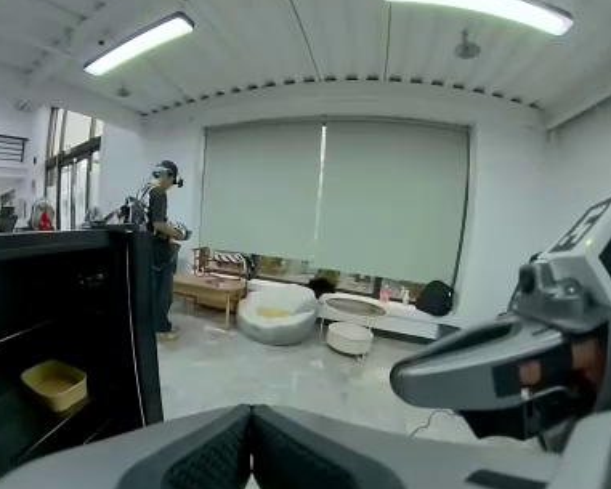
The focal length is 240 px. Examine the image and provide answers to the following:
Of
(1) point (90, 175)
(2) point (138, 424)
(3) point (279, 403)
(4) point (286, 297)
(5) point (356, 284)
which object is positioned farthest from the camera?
(1) point (90, 175)

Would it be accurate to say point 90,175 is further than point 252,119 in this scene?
Yes

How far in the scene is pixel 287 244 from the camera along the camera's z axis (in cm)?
319.2

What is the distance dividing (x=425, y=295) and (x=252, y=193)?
249.3cm

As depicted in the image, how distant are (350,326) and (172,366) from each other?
175.8 centimetres

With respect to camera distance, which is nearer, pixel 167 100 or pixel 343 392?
pixel 343 392

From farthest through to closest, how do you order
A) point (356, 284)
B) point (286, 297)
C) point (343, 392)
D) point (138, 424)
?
point (356, 284) → point (286, 297) → point (343, 392) → point (138, 424)

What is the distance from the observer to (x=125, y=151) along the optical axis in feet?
11.15

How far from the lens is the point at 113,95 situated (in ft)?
8.27

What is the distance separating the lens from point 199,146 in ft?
10.69

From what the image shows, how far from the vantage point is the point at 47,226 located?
3941 mm

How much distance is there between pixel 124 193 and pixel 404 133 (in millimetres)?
4238

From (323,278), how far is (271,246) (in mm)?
790

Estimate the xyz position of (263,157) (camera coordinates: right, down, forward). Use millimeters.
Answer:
(-518, -1170, 3211)

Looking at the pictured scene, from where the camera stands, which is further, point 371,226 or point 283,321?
point 371,226

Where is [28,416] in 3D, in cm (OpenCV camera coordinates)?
(-55.6, 34.0, 20.7)

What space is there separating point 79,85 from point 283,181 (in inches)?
118.74

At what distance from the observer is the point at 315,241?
3140mm

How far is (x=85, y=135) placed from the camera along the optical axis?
3.99 m

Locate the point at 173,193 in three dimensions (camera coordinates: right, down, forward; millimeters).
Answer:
(-1875, -821, 3230)

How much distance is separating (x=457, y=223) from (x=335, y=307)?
1.78 metres

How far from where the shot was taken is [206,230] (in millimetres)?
3363

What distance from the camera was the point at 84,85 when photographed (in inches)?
82.33
